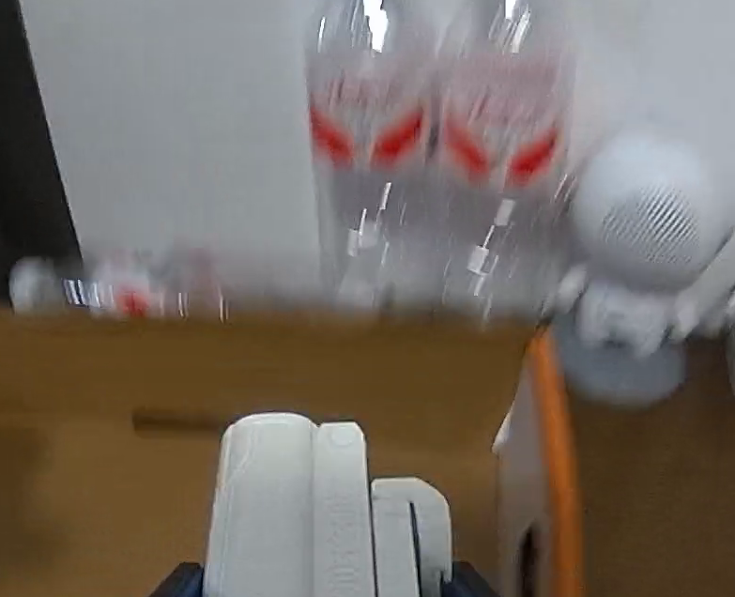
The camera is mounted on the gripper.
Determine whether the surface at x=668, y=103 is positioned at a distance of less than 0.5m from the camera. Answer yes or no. Yes.
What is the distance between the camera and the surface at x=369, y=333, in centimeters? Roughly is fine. Close to 28cm.
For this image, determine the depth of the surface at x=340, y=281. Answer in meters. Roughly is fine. I'd say 0.39m.
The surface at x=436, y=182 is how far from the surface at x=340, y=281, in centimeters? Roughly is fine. About 9cm, straight-line.
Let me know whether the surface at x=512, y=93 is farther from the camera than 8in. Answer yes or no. Yes.
